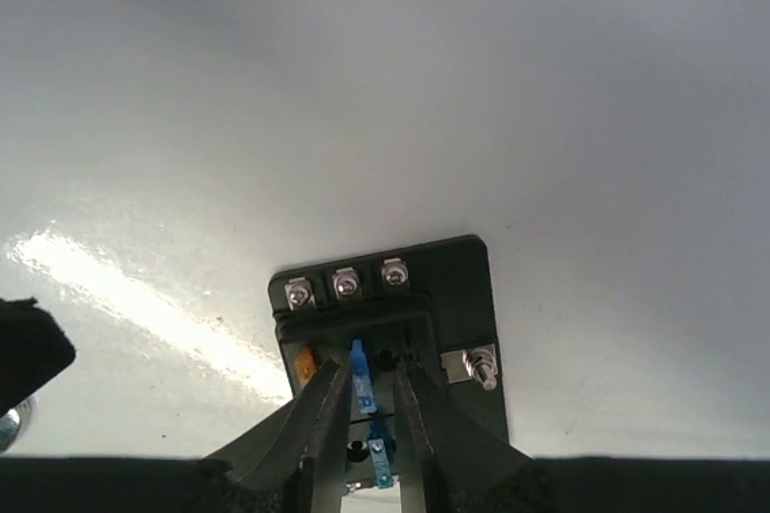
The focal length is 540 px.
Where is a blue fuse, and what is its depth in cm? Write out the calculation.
Position in the image: (361, 380)
Edge pixels: (353, 341), (368, 413)
Span in the image = √((368 - 353)² + (413 - 341)²) = 74 px
Physical span ≈ 2.3 cm
Distance from the camera = focal length × physical span / span in the image = 540 × 2.3 / 74 = 16.8 cm
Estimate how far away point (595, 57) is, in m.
0.154
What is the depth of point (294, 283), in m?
0.166
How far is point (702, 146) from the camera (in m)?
0.165
